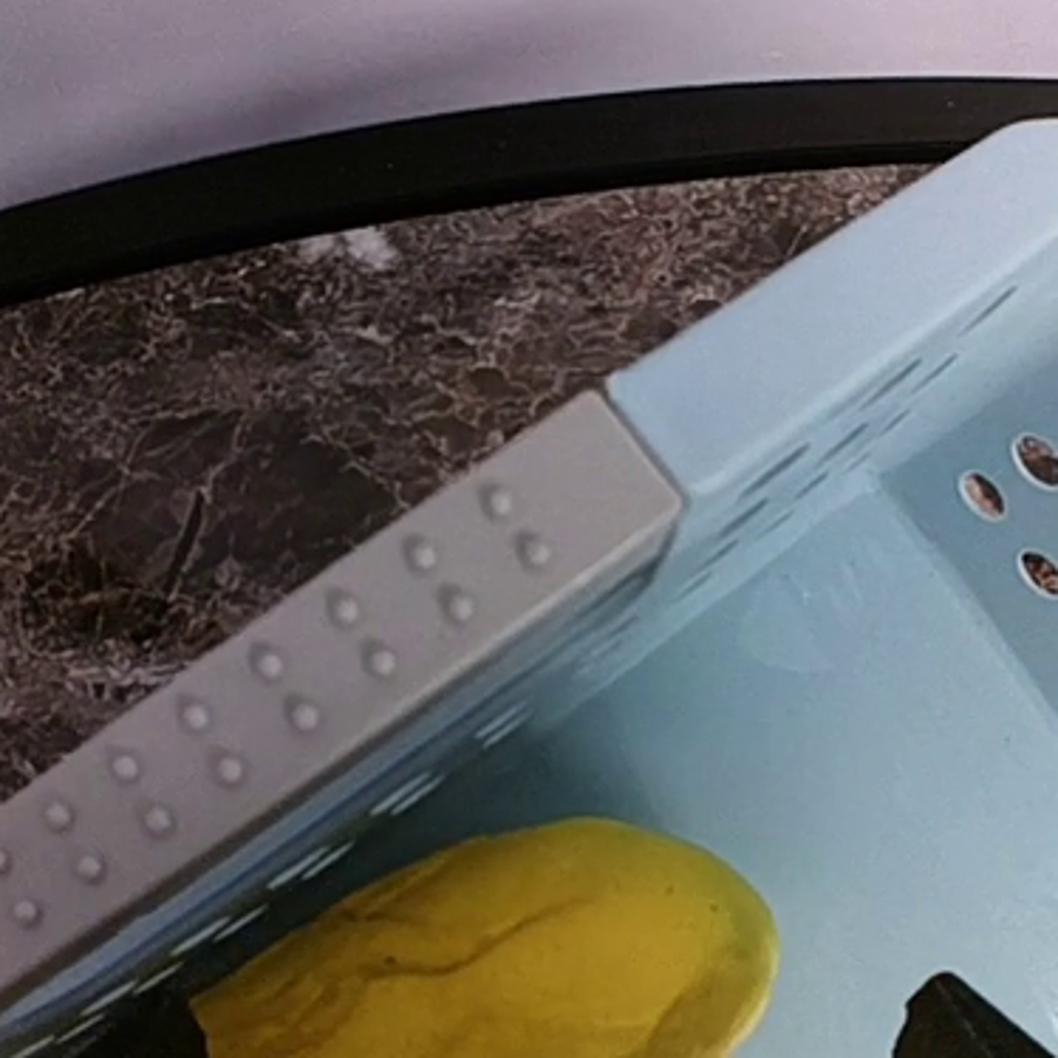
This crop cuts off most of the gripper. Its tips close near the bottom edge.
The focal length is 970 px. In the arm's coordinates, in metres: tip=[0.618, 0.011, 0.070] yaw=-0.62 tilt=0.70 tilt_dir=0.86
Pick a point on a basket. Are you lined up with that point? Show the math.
Basket: at (991, 584)
Where the gripper would land, going straight down: (559, 1045)
Error right in the picture ≈ 0.071 m
Error up in the picture ≈ 0.056 m
Picture right, in the arm's axes = (cos(yaw), sin(yaw)) = (cos(-0.62), sin(-0.62)) = (0.814, -0.581)
Picture up, in the arm's axes = (-sin(yaw), cos(yaw)) = (0.581, 0.814)
Move = error right · picture right + error up · picture up = 0.071 · (0.814, -0.581) + 0.056 · (0.581, 0.814) = (0.090, 0.004) m
Target = tip + move = (0.618, 0.011) + (0.090, 0.004) = (0.708, 0.015) m
Distance to move = √(0.090² + 0.004²) = 0.090 m
Lined up (within 0.02 m)? 0.090 ≥ 0.02, so no
